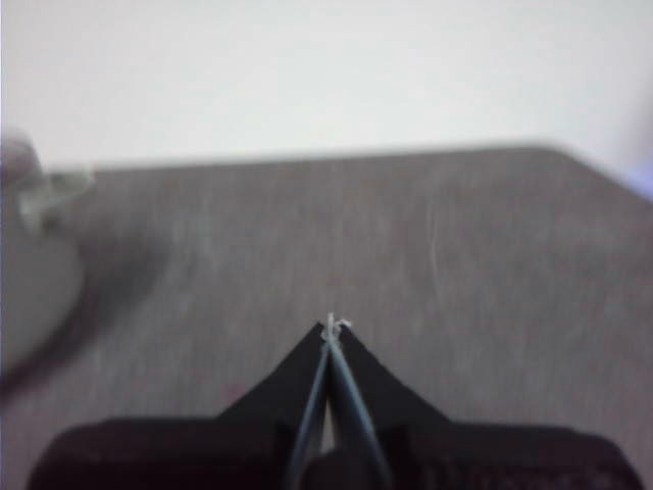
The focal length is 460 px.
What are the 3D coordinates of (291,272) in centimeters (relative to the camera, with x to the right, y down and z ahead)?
(-4.1, 2.7, 42.9)

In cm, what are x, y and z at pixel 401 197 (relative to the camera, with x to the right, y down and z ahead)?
(8.4, -5.8, 57.8)

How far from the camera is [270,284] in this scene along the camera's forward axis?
41.2 cm

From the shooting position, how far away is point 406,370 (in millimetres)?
312

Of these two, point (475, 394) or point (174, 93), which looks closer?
point (475, 394)

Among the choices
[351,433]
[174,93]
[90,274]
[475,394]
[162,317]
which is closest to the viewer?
[351,433]

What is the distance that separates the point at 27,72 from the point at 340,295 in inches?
23.94

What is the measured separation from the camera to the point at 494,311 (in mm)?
366

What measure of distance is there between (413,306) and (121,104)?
57.4 centimetres

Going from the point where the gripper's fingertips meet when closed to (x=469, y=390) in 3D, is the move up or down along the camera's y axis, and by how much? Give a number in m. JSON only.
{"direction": "down", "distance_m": 0.068}

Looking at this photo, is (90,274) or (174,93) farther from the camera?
(174,93)

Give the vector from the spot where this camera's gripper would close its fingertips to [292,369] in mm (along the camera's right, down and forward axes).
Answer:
(-9, 1, -35)

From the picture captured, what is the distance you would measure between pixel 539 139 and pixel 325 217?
0.448 m

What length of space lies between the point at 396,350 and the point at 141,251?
29.1 centimetres

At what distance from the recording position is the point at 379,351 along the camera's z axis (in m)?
0.328

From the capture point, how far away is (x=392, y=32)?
681 mm

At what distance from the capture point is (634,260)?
0.425 meters

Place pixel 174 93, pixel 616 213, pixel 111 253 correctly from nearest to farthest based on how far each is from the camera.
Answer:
pixel 111 253
pixel 616 213
pixel 174 93

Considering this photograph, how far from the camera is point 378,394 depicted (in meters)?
0.089

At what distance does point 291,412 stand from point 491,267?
1.229 feet

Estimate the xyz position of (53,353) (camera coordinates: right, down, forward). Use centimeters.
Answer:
(-20.5, 8.0, 33.6)

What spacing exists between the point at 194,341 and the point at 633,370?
30.5cm

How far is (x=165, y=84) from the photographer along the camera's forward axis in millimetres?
696

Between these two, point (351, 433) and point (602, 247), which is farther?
point (602, 247)

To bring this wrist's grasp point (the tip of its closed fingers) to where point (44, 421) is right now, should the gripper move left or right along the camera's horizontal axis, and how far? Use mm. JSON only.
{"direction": "left", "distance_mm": 177}

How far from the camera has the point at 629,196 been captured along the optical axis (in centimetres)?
55.4

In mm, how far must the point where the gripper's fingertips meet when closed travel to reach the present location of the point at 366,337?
215
